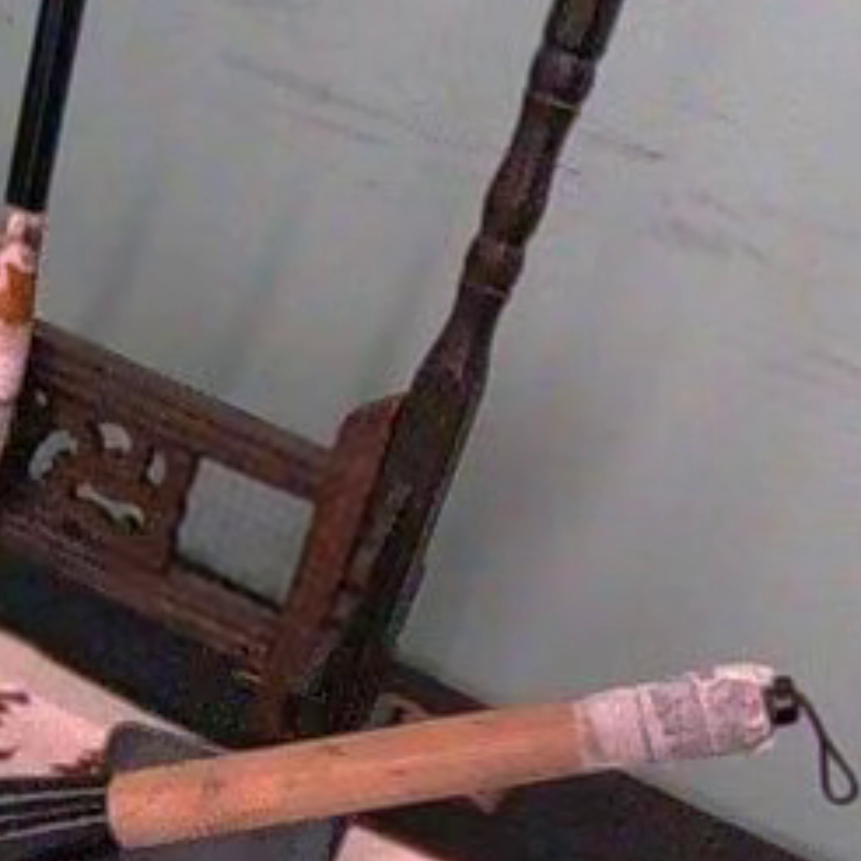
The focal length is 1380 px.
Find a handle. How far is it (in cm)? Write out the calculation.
Position in the image: (691, 715)
Endpoints: (109, 813), (771, 702)
Span in pixels = sqrt((771 - 109)^2 + (813 - 702)^2) = 671 px
True span: about 11.3 cm
Distance = focal length * true span / span in pixels = 1380 * 11.3 / 671 = 23.2 cm
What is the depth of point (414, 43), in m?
0.396
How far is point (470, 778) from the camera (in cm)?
22.9
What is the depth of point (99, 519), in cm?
33.7
